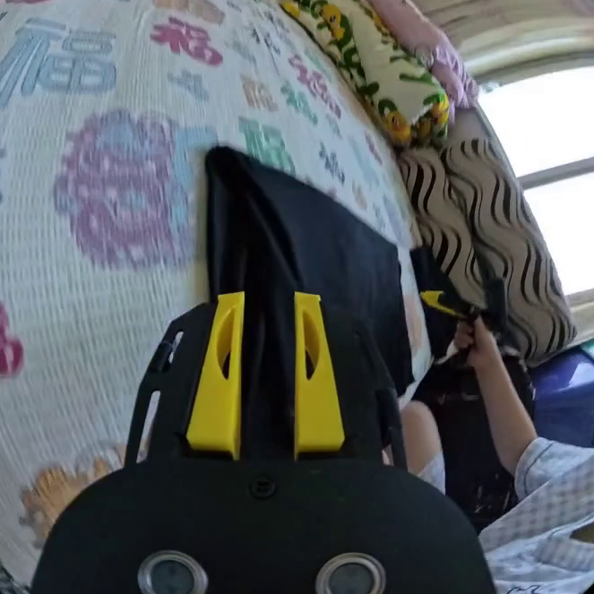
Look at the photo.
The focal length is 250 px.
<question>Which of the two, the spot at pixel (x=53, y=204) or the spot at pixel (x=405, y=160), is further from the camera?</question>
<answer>The spot at pixel (x=405, y=160).</answer>
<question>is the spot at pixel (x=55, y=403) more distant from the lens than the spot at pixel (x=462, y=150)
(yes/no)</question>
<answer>No.</answer>
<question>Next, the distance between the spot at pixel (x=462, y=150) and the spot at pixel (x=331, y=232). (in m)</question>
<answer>Roughly 1.034 m.</answer>
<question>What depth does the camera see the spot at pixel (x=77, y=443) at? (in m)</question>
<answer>Roughly 0.103 m.</answer>
